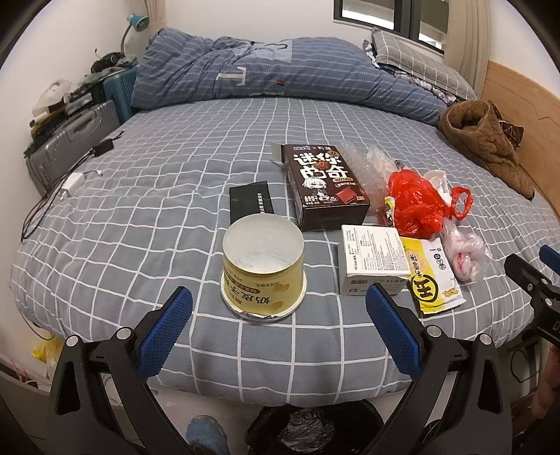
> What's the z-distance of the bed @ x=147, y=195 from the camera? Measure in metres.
0.311 metres or so.
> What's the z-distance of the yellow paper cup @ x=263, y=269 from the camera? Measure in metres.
0.149 metres or so.
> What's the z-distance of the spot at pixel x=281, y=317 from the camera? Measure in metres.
0.190 metres or so.
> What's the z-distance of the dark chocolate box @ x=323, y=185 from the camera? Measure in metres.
0.265 metres or so.
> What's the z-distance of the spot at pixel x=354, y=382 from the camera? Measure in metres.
0.161 metres or so.
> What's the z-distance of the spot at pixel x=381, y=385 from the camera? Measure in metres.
0.161 metres or so.
